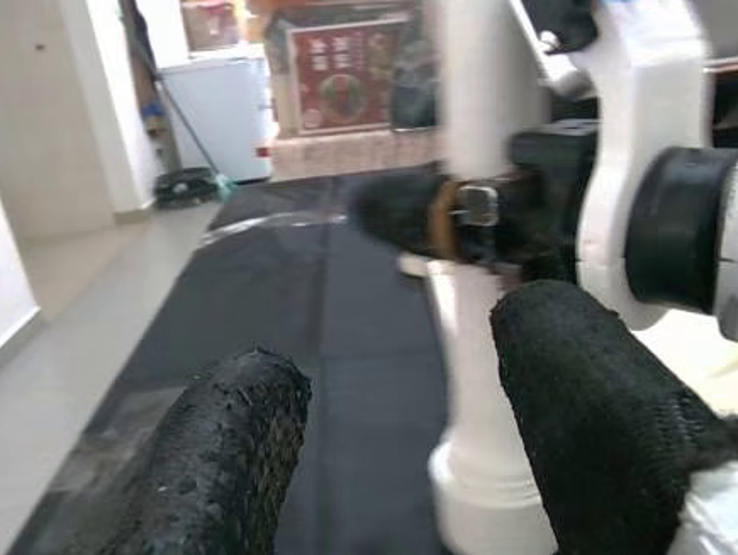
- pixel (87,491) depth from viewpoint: 340 millimeters
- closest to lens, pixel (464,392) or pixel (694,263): Pixel (694,263)
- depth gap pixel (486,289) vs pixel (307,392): 113 millimeters
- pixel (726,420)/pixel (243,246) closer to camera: Pixel (726,420)
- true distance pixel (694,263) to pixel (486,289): 67 millimeters
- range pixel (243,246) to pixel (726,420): 627 millimeters
